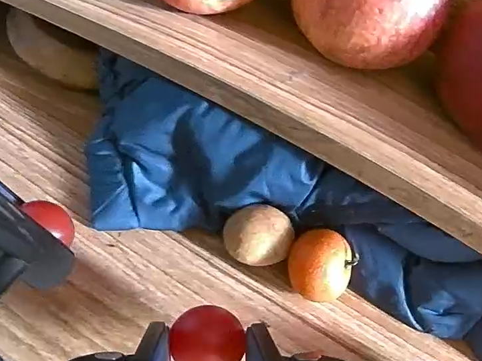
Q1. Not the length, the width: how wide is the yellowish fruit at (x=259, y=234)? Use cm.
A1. roughly 3.0 cm

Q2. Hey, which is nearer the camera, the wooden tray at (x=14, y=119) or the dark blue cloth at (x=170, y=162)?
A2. Pretty sure it's the dark blue cloth.

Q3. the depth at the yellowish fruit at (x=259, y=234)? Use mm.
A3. The depth is 202 mm.

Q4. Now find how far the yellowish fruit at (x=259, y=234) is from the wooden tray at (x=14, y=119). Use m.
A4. 0.148 m

